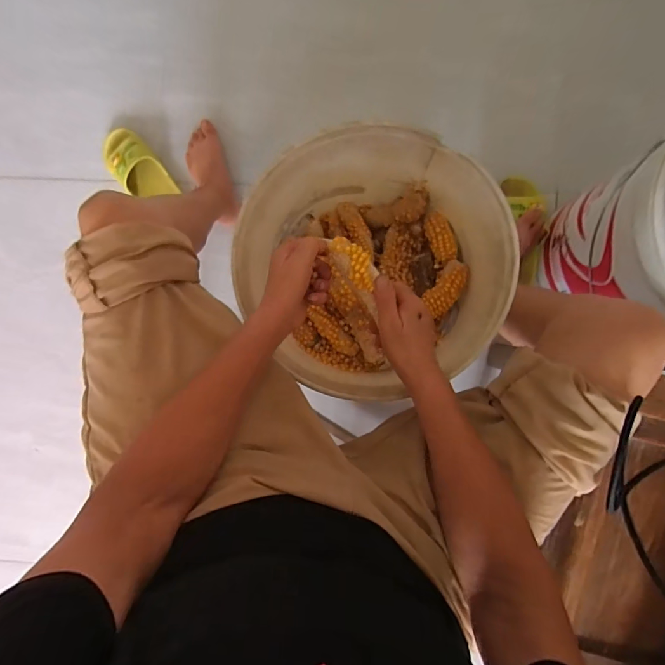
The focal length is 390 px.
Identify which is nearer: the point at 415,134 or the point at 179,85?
the point at 415,134

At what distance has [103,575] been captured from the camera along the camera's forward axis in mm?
235

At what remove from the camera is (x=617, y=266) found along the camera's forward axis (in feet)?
1.76

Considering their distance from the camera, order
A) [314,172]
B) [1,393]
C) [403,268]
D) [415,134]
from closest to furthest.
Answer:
1. [415,134]
2. [314,172]
3. [403,268]
4. [1,393]

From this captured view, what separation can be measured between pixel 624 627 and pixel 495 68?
0.86m

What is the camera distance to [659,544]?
0.42m

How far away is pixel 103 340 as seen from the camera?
37.6cm

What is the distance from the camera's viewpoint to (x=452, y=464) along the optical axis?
34.7cm

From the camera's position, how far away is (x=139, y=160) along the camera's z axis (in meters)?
0.73

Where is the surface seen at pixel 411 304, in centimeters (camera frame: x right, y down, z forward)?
(7.9, -2.8, 38.8)

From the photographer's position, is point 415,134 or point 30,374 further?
point 30,374

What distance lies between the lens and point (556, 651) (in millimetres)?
259

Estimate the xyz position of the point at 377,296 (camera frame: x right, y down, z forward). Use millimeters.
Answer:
(45, -36, 388)

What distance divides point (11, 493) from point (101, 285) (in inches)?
34.19

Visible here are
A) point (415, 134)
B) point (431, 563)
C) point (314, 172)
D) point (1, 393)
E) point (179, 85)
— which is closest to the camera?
point (431, 563)

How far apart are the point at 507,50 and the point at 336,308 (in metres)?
0.59

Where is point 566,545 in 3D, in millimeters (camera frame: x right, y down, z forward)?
(257, 234, 428)

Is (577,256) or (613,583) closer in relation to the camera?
(613,583)

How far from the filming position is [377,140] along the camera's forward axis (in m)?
0.45

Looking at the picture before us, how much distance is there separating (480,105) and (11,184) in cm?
97.3

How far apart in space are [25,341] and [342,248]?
878mm

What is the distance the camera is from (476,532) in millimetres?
321

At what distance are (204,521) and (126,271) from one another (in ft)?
0.79
